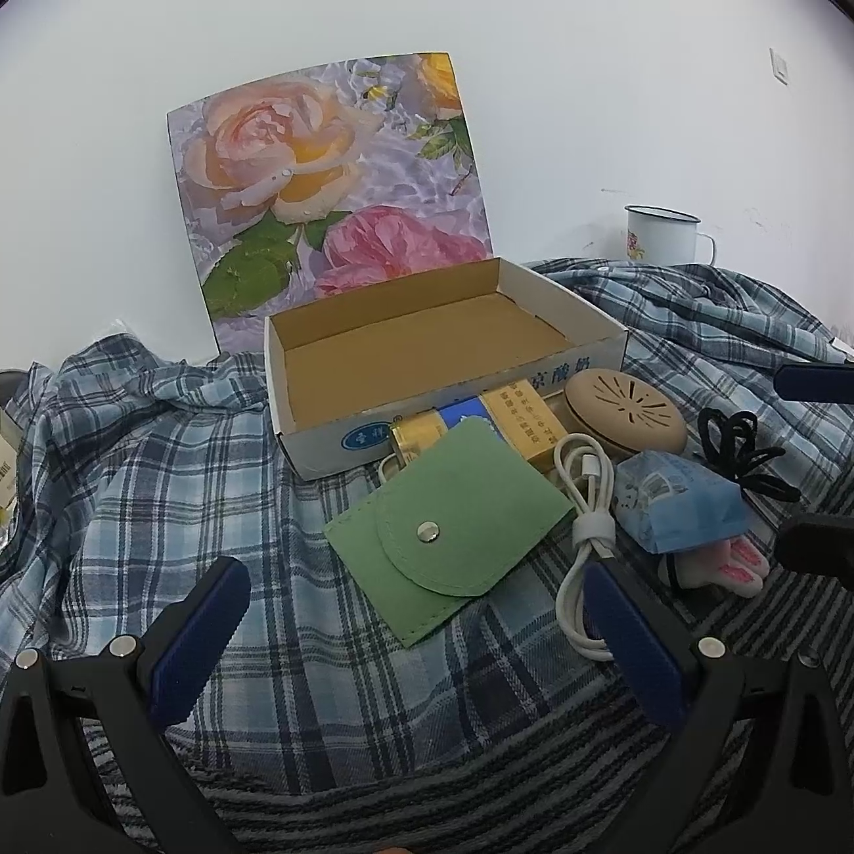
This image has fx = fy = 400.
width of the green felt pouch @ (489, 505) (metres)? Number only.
0.094
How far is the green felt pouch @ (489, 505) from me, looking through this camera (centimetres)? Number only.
17.6
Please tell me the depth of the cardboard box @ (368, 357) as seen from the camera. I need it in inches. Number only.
13.0
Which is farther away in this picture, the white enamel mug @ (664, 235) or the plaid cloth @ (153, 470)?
white enamel mug
